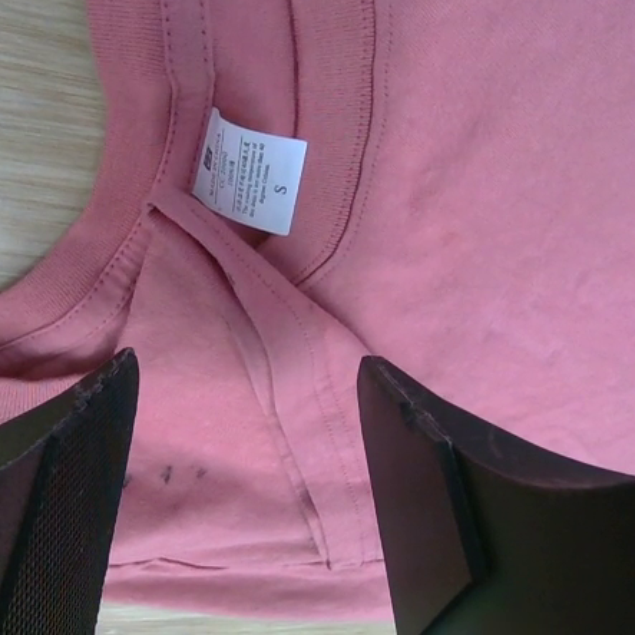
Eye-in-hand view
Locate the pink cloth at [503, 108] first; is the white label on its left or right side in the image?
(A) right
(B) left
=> B
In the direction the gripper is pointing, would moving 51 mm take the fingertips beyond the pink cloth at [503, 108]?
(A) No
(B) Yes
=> A
